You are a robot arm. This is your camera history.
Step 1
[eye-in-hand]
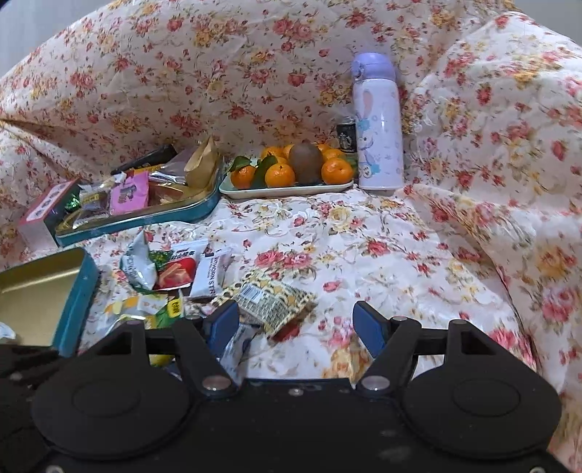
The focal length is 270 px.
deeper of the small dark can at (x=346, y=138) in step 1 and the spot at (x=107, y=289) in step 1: the small dark can at (x=346, y=138) in step 1
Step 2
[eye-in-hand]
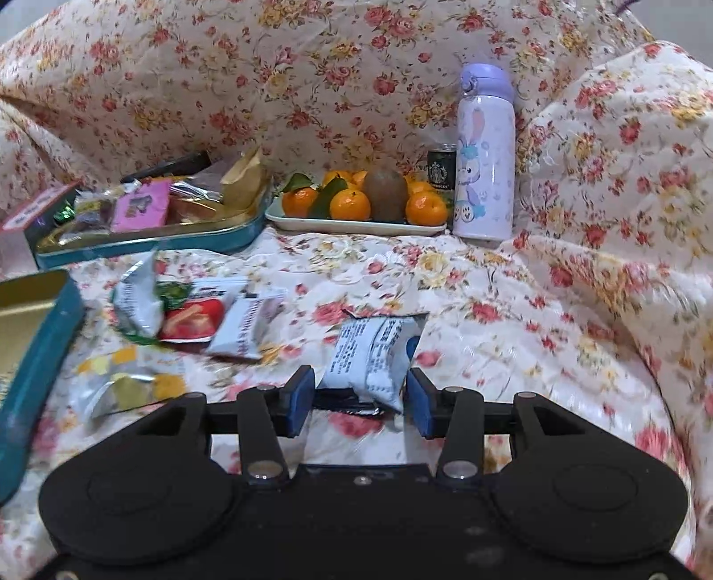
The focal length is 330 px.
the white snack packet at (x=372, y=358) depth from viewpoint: 14 cm
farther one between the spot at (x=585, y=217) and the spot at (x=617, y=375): the spot at (x=585, y=217)
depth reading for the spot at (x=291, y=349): 18 cm
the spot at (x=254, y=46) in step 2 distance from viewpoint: 29 cm
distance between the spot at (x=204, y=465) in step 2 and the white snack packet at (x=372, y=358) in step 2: 9 cm
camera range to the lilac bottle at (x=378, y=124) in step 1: 31 cm
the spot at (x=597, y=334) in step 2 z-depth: 20 cm
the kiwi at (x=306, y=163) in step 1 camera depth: 36 cm
